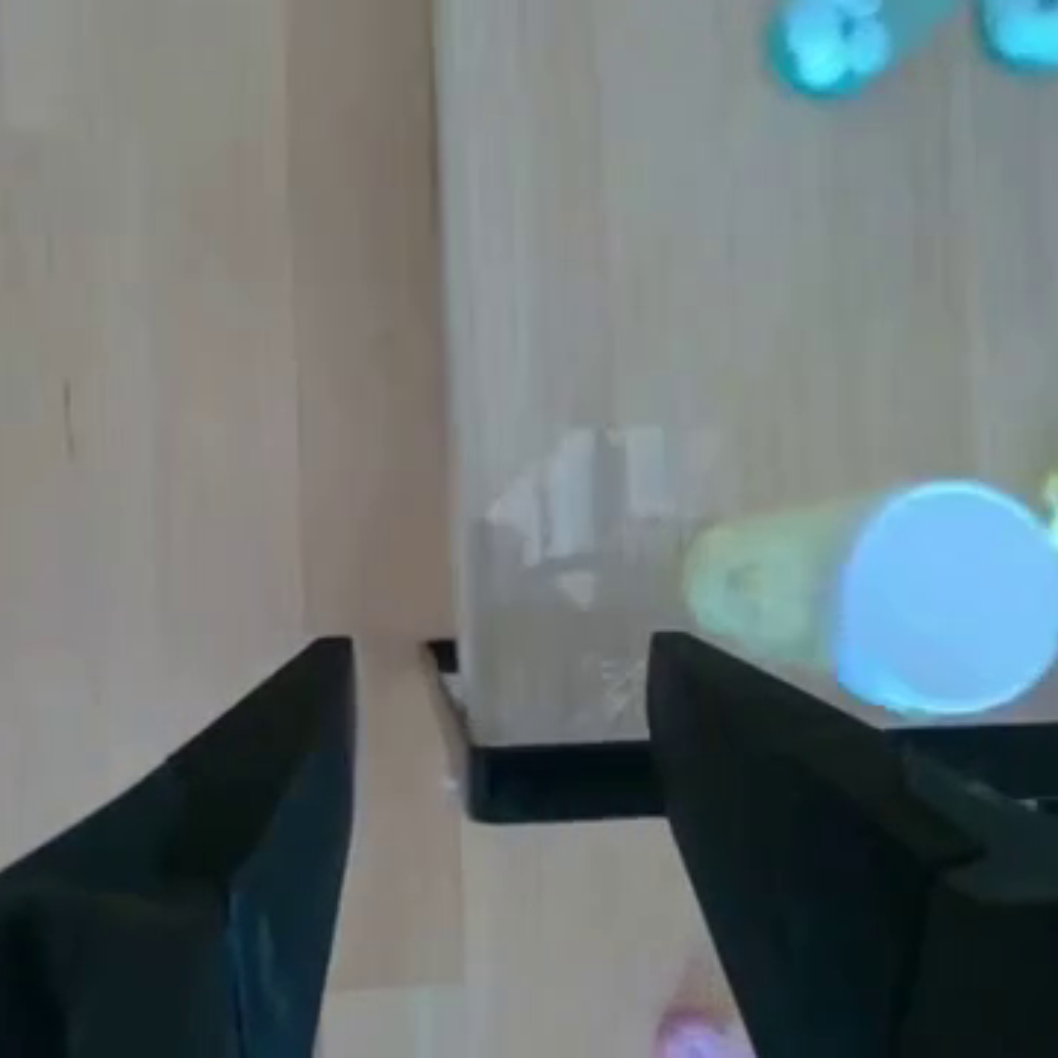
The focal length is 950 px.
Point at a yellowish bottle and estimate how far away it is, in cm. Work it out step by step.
Pixel: (944, 601)
Edge pixels: (875, 495), (875, 703)
Size in pixels = 703 − 495 = 208 px
True size ≈ 2.4 cm
Distance from the camera = focal length × true size / size in pixels = 950 × 2.4 / 208 = 11.0 cm
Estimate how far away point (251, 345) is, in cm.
31.5
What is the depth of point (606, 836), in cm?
31.2
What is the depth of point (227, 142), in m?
0.318
